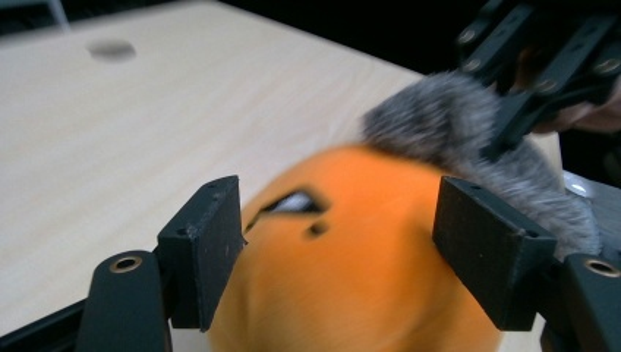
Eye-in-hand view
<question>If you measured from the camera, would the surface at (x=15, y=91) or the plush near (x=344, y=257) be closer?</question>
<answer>The plush near (x=344, y=257).</answer>
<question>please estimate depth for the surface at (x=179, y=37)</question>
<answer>0.440 meters.</answer>
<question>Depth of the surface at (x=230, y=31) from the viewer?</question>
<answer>0.482 meters.</answer>
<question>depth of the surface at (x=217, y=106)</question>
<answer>0.330 meters.</answer>
